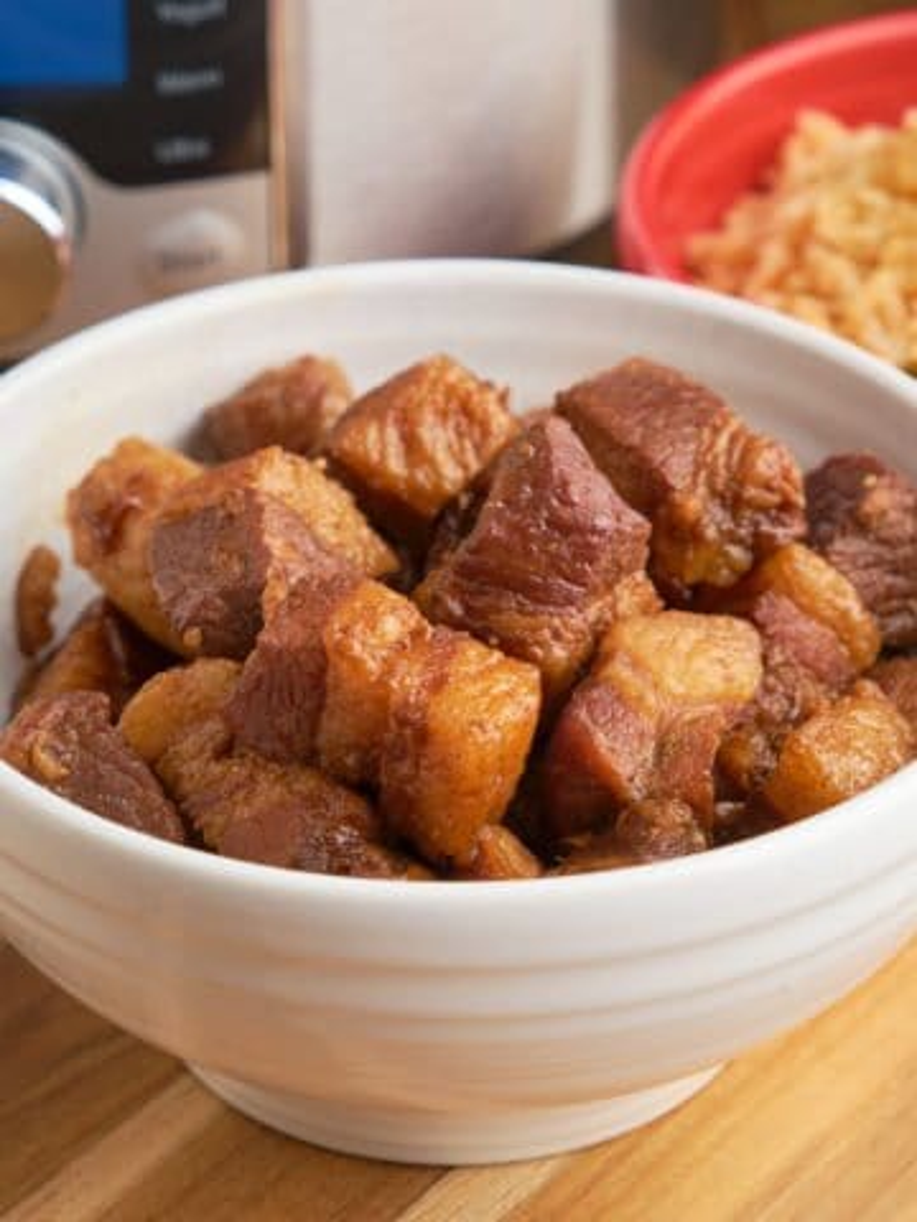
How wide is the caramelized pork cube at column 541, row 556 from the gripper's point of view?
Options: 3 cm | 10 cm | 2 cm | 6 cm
3 cm
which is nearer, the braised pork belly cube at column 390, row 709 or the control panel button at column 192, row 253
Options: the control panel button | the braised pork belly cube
the braised pork belly cube
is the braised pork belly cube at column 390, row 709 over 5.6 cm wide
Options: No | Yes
No
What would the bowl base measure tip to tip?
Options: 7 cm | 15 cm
7 cm
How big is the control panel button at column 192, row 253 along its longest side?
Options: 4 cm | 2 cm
2 cm
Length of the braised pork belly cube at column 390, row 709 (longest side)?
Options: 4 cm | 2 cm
4 cm
